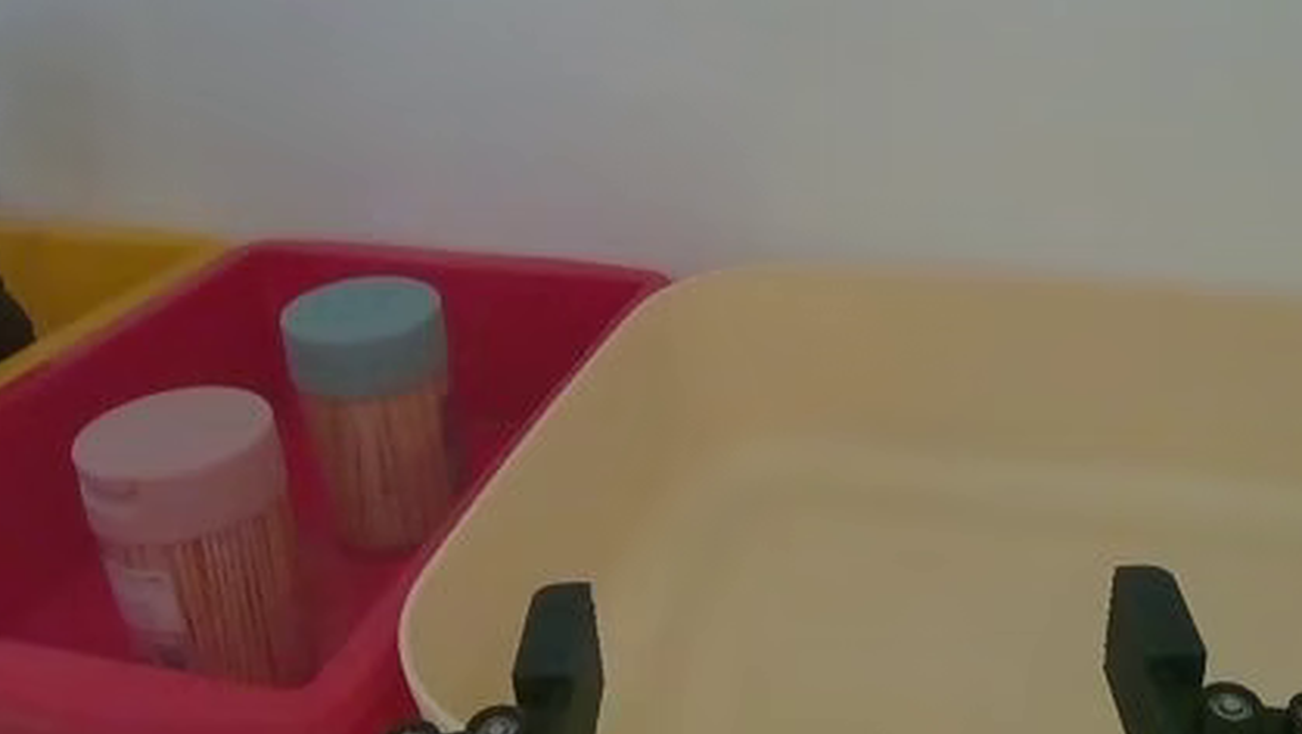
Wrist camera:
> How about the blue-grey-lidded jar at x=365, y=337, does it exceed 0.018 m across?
yes
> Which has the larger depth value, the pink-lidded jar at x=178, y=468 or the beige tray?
The beige tray.
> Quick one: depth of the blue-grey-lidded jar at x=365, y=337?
0.367 m or so.
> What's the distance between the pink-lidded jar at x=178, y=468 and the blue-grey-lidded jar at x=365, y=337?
~0.076 m
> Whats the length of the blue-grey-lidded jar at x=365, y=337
It's 0.088 m long.
